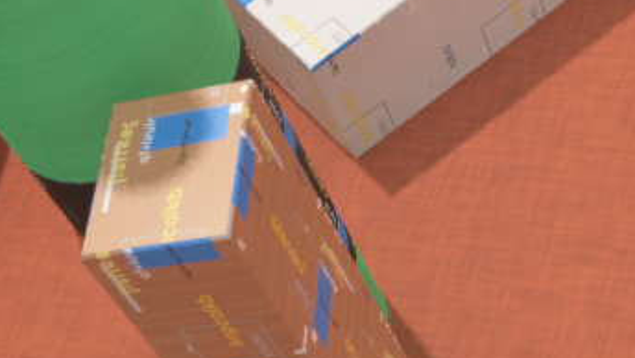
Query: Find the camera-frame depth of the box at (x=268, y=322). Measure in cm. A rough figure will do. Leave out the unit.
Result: 34
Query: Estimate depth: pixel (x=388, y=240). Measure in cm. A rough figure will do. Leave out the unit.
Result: 54
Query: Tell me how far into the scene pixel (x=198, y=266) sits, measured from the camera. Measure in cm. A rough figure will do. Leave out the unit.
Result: 32
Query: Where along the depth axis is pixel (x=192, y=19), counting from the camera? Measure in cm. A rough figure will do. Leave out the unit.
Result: 38
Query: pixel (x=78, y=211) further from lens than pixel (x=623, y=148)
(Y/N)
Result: N
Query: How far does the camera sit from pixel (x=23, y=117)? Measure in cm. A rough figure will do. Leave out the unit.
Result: 37
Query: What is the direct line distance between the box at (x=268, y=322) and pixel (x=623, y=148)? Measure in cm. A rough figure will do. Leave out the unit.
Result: 23
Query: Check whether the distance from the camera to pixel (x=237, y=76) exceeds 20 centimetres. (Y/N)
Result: Y
